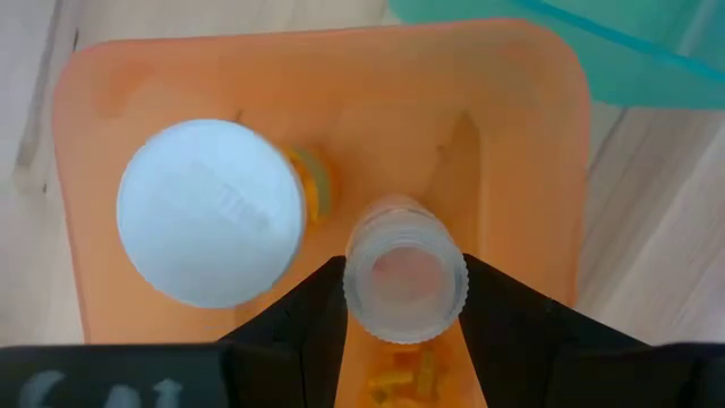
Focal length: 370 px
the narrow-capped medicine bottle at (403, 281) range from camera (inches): 3.5
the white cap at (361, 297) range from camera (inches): 3.6
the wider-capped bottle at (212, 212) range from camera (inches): 3.4
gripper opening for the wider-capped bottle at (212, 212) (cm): 4.3
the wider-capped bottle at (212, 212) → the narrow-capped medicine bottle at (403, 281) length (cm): 4.8
